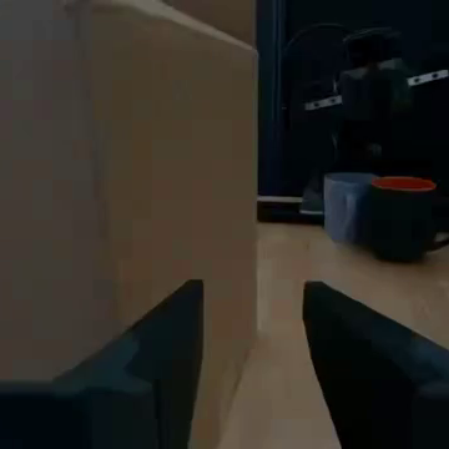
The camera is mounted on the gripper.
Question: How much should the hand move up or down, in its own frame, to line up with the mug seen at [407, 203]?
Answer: down: 84 millimetres

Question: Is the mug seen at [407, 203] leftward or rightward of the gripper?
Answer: right

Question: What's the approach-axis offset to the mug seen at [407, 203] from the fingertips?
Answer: about 377 millimetres

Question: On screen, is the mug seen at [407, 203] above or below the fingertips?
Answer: above

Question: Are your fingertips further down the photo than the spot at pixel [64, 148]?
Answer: yes

